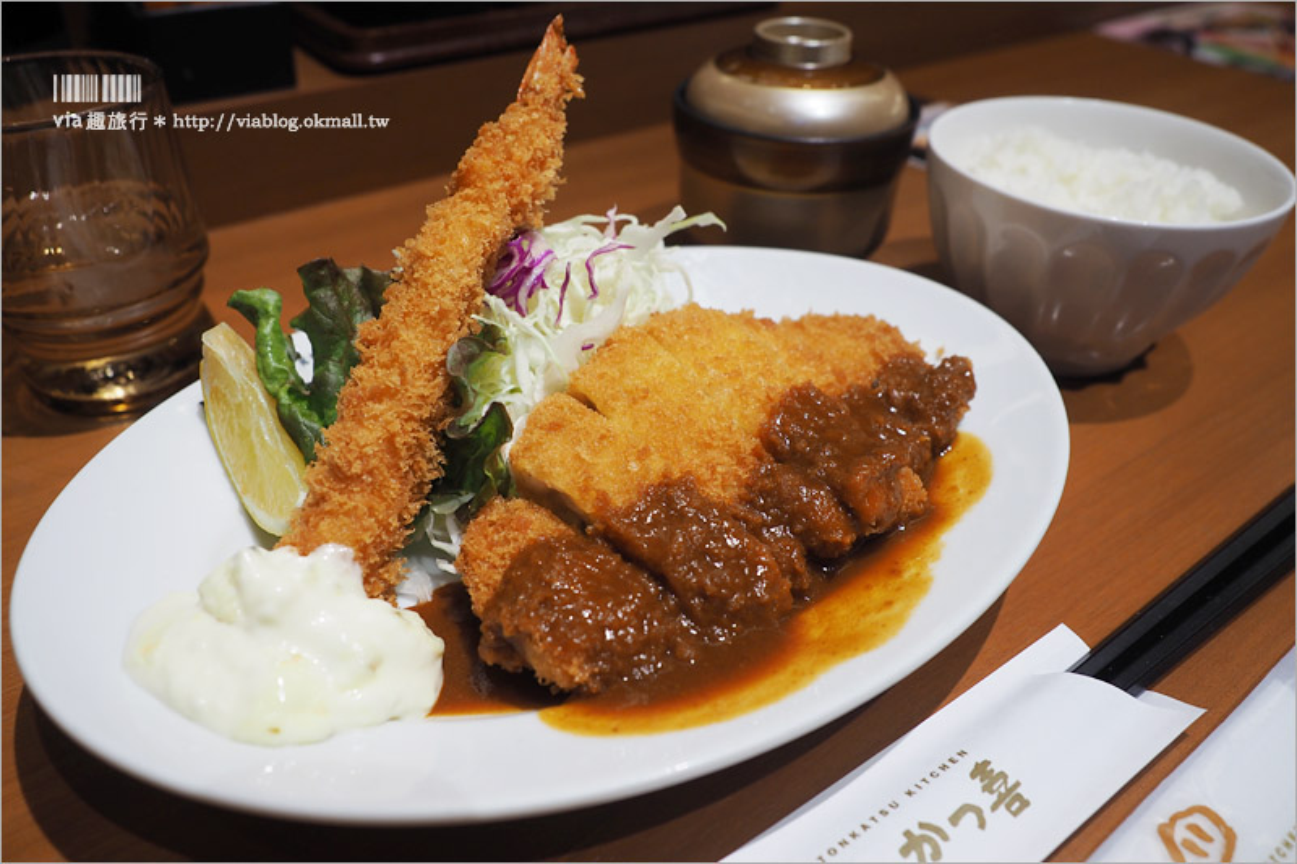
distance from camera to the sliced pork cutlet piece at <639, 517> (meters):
0.31
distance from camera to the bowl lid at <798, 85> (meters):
0.47
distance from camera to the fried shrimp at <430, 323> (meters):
0.34
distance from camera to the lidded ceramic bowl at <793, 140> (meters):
0.46
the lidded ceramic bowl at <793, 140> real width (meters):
0.10
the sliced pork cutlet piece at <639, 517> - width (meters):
0.03
